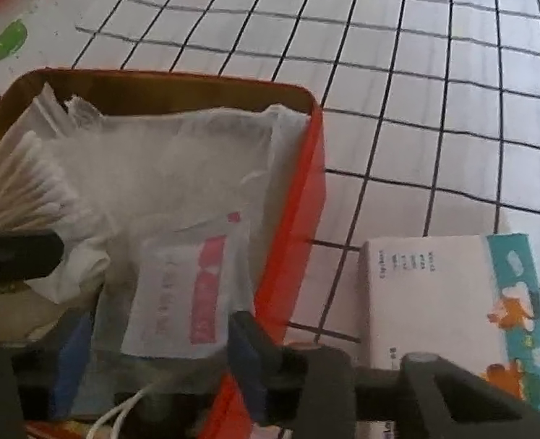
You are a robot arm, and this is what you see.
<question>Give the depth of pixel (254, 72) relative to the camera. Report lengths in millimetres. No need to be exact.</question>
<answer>362 millimetres</answer>
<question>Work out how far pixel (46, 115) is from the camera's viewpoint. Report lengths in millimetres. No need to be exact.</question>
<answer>232 millimetres</answer>
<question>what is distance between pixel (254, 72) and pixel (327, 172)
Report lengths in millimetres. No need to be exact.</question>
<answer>103 millimetres</answer>
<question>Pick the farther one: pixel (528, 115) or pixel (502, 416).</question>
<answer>Pixel (528, 115)</answer>
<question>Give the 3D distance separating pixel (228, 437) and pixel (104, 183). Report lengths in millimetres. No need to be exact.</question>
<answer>124 millimetres</answer>
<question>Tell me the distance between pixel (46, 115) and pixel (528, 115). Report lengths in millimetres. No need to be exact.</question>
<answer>285 millimetres</answer>
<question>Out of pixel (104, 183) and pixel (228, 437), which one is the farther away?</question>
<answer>Pixel (104, 183)</answer>
